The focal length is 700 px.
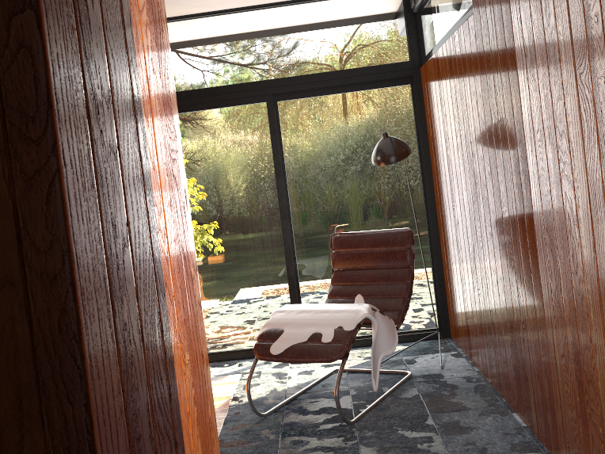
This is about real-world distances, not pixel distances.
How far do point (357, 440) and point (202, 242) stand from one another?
2.24 metres

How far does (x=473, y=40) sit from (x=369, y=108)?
176cm

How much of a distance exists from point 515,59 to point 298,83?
8.05 feet

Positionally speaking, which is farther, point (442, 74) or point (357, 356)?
point (357, 356)

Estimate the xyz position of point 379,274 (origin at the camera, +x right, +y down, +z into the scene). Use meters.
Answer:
(0.49, 0.30, 4.57)

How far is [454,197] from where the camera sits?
14.5 ft

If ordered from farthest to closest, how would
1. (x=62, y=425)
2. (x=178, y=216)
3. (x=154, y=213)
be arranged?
(x=178, y=216) > (x=154, y=213) > (x=62, y=425)

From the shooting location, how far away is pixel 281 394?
427 cm

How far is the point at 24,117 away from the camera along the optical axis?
731 millimetres

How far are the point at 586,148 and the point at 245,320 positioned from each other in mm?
3416

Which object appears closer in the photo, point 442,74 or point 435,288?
point 442,74

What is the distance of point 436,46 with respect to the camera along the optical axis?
4473mm

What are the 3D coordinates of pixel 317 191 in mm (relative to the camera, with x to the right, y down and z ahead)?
(107, -265, 5207)

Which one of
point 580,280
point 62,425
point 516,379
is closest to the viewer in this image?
point 62,425

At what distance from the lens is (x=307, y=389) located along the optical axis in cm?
430

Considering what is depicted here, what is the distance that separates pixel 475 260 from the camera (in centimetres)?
404

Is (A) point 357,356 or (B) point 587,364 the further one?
(A) point 357,356

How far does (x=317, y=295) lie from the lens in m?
5.26

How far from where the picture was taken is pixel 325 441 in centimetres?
345

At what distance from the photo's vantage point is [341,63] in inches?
201

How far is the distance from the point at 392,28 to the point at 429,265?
1.75m

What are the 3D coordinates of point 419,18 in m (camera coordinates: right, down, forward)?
(0.83, -1.48, 5.00)

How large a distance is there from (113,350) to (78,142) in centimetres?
26
